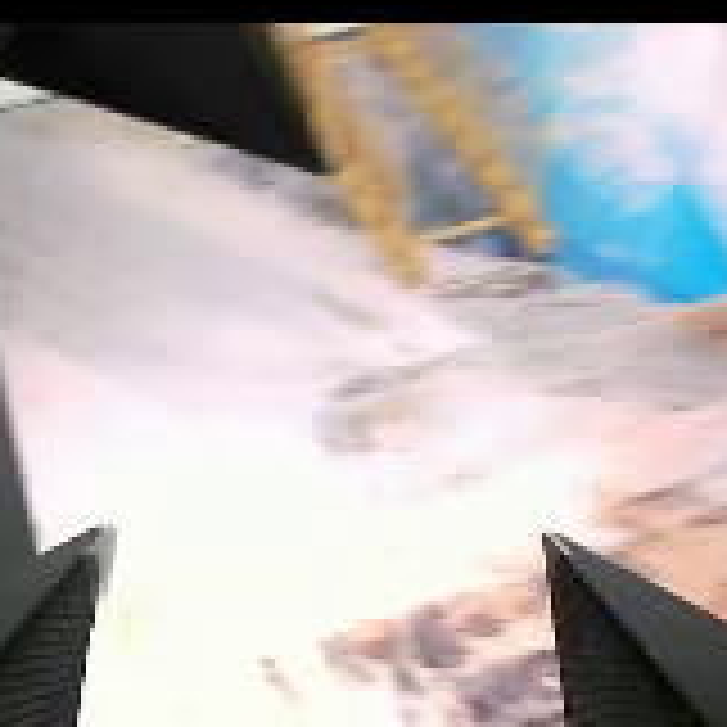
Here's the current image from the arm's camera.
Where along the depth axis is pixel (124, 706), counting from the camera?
Around 0.528 m
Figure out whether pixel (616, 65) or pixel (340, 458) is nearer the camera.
Pixel (340, 458)
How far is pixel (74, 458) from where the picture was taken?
Around 0.645 m
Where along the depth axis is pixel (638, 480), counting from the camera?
Around 0.627 m
